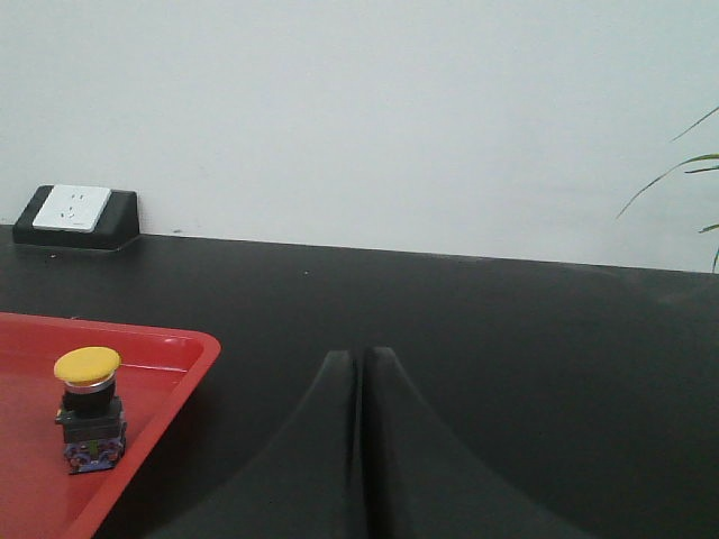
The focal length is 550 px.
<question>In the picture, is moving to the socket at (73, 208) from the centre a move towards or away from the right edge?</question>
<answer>away from</answer>
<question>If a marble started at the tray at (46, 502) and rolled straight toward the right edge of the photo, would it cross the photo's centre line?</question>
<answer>yes</answer>
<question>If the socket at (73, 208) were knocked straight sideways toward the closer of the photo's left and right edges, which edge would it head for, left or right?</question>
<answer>left</answer>
